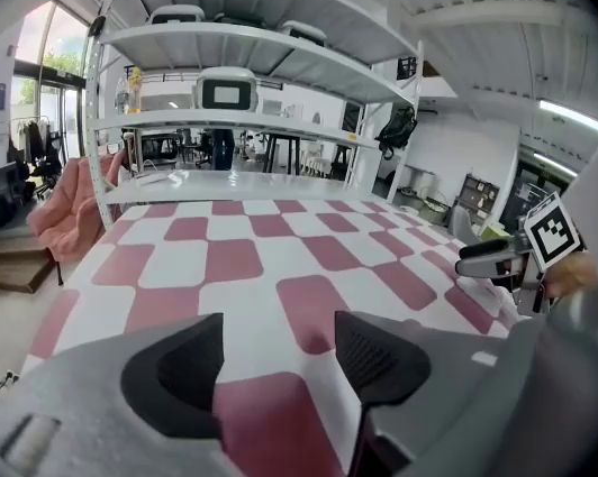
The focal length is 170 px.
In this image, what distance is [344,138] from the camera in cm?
91.9

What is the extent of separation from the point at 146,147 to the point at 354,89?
7.031 ft

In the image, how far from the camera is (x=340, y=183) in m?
1.64

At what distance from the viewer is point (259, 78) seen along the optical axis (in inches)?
39.24

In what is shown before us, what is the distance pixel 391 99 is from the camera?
1.04m

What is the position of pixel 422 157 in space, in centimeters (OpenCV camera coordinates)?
(355.9, -226.4, 404.6)

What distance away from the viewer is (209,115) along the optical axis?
0.58m

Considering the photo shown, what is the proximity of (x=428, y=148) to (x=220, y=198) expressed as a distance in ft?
18.14

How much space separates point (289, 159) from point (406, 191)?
10.988 feet

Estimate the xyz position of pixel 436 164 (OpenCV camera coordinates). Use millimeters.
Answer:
(3779, -1962, 3743)

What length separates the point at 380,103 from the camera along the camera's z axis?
1253 millimetres

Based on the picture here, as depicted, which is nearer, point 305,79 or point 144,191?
point 144,191

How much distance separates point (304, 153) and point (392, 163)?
9.983ft

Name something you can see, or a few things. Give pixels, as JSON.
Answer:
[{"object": "white metal shelving rack", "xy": [273, 46]}]

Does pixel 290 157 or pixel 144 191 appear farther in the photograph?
pixel 290 157

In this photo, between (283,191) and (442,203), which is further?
(442,203)

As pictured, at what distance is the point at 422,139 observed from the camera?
388.0cm

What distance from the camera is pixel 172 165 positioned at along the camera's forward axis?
122.2cm
